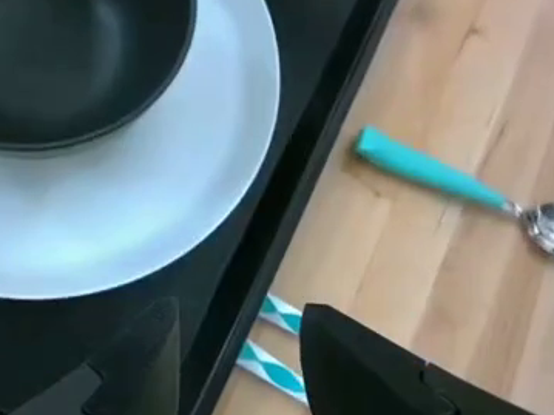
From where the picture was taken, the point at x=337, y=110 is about 31.7 centimeters away.
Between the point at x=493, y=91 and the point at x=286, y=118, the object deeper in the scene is the point at x=493, y=91.
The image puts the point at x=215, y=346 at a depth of 26.6 centimeters.
